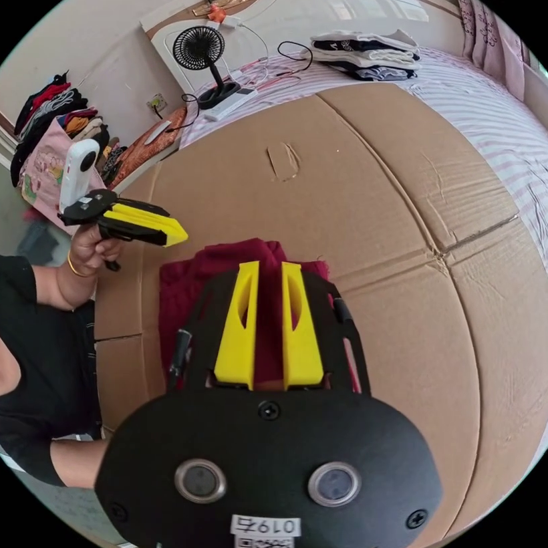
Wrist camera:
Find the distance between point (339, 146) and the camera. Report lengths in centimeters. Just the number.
29.8
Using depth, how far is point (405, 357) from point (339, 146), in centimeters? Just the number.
36.1
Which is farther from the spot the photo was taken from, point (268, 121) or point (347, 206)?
point (268, 121)
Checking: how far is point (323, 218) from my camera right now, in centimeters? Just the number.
26.2
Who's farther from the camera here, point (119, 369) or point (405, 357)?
point (119, 369)
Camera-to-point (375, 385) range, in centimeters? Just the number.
17.9
